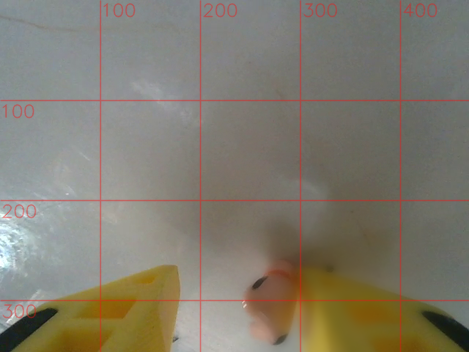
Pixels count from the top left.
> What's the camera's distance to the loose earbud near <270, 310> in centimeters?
7.9cm
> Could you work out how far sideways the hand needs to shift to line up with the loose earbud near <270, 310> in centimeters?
0.9cm right
